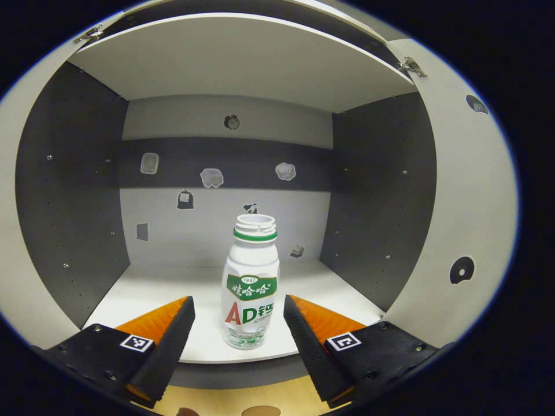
viewer distance to pixel x=221, y=123 (cm) ... 33
pixel x=290, y=174 z-depth (cm) ... 41
camera depth of pixel x=218, y=345 (cm) ... 17
the white bottle at x=250, y=283 camera range (cm) ... 14
camera range to pixel x=215, y=104 (cm) ... 32
the cabinet shelf at x=149, y=291 z distance from camera (cm) ... 25
measured depth of pixel x=207, y=240 (cm) ... 38
distance from camera to pixel x=131, y=310 (cm) ... 18
